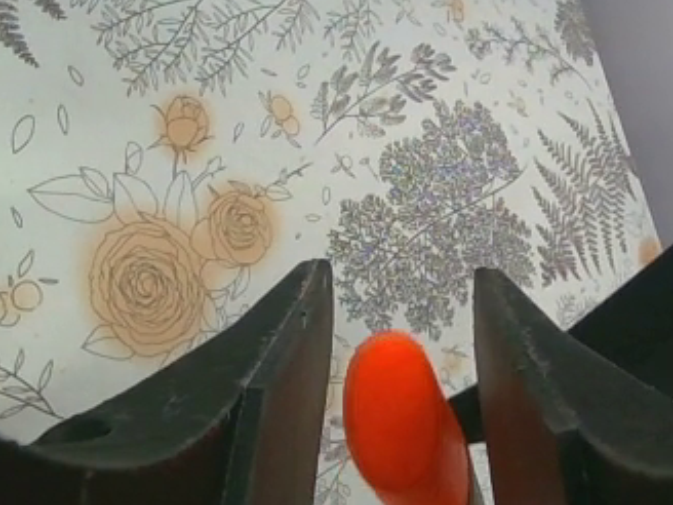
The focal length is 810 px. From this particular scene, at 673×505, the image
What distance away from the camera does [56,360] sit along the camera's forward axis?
0.230 metres

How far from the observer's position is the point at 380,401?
0.406ft

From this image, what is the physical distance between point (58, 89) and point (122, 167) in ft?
0.096

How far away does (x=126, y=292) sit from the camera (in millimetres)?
248

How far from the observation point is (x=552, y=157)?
44.3 cm

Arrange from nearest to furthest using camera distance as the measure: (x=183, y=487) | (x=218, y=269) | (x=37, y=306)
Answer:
1. (x=183, y=487)
2. (x=37, y=306)
3. (x=218, y=269)

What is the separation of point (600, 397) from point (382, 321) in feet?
0.784

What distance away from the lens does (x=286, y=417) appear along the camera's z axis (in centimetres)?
9.5

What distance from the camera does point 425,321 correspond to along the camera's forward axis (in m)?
0.341

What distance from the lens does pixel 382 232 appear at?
0.332m

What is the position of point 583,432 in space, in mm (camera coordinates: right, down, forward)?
(23, 16, 73)

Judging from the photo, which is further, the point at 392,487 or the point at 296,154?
the point at 296,154

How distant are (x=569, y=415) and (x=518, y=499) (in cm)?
1.2

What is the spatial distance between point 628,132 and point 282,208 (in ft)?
1.155

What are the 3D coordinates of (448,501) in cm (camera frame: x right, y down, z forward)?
(1.9, 4.1, 13.4)

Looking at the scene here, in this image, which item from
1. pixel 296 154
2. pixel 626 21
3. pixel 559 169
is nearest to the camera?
pixel 296 154

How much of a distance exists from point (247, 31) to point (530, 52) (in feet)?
0.682

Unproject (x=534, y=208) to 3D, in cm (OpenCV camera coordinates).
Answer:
(10.5, -2.3, 41.8)

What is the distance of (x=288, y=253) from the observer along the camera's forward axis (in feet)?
0.967

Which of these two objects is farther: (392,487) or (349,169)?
(349,169)

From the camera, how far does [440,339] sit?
345 mm

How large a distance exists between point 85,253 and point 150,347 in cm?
3.4

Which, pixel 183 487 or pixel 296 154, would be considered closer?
pixel 183 487
